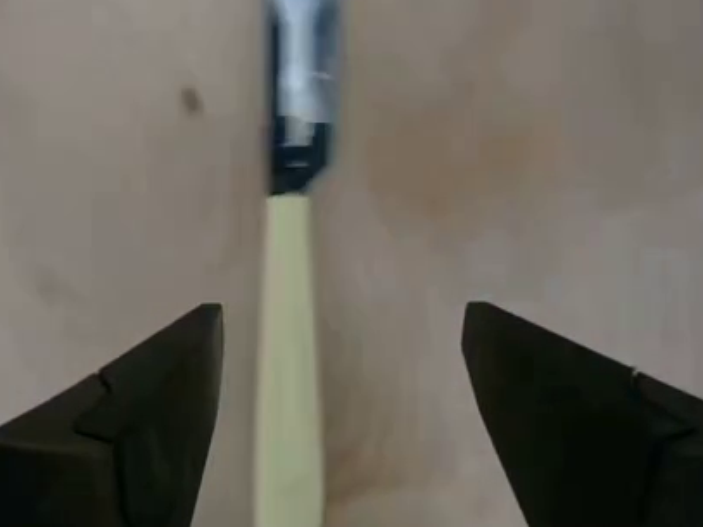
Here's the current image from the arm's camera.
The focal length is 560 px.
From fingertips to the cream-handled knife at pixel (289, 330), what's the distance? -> 1.8 inches
